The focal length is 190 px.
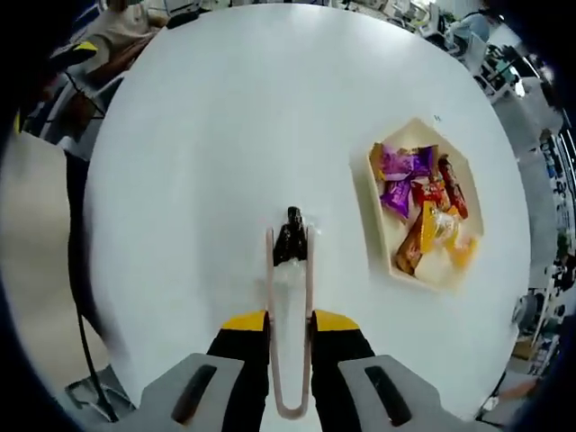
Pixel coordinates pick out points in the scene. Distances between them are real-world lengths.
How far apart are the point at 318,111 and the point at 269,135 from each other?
68mm

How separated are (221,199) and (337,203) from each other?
0.371 ft

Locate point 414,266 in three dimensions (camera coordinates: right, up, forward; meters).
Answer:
(0.128, -0.047, 0.165)

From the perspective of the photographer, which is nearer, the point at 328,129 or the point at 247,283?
the point at 247,283

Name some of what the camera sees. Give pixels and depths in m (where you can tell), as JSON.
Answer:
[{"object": "dark wrapped snack", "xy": [290, 241], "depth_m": 0.132}, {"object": "pale hexagonal tray", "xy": [371, 205]}, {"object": "white table", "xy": [207, 135], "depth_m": 0.182}]

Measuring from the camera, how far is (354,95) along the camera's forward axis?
0.679 feet

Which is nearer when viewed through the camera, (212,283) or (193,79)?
(212,283)

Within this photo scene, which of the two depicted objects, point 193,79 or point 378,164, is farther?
point 193,79

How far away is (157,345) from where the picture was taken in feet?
0.476

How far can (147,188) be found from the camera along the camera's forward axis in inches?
6.63

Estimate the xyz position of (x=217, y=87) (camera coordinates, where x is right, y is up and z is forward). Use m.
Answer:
(-0.098, 0.178, 0.192)

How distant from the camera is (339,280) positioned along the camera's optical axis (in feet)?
0.569

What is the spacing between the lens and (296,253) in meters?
0.133

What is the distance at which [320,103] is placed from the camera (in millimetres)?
199

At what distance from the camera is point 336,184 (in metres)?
0.186

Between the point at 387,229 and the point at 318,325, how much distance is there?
0.135 meters

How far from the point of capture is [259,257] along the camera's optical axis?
0.170m

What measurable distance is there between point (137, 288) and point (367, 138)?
320mm
